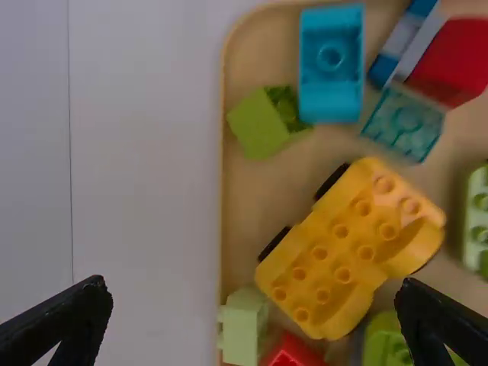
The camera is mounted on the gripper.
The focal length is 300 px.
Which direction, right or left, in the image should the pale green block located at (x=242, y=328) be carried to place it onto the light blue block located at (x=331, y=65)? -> Right.
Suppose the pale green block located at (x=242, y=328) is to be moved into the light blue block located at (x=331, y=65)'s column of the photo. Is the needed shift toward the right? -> Yes.
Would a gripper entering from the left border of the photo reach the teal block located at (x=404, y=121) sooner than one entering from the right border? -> No.
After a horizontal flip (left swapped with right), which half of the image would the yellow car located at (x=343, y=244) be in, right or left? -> Left.
